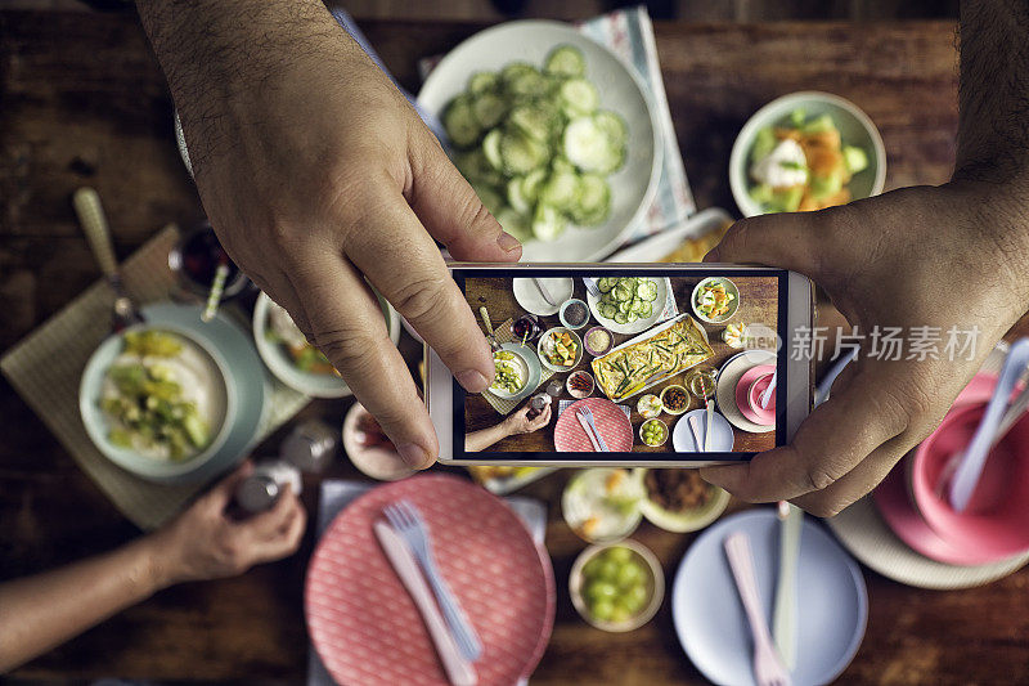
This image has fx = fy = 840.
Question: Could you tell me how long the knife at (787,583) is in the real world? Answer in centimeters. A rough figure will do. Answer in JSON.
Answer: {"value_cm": 16}

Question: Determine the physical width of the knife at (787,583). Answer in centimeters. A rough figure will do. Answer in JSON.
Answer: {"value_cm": 2}

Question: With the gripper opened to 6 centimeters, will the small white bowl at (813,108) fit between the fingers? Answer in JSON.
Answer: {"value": false}

